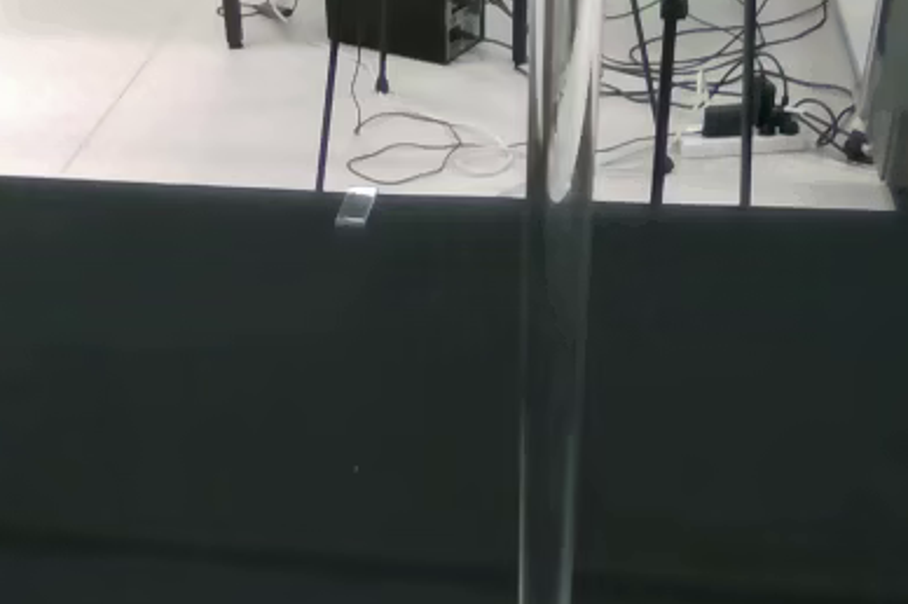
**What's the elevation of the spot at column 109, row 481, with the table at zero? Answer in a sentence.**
The spot at column 109, row 481 is 0.000 m above the table.

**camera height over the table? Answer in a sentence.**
The camera is 0.381 m above the table.

